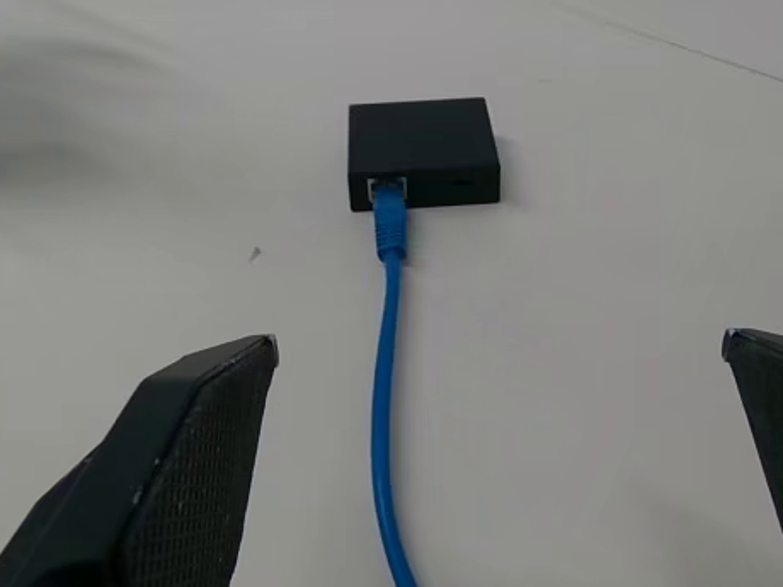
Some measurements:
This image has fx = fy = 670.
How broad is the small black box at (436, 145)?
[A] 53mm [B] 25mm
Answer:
A
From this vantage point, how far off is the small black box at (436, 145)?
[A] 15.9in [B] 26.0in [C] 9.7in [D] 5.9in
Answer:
C
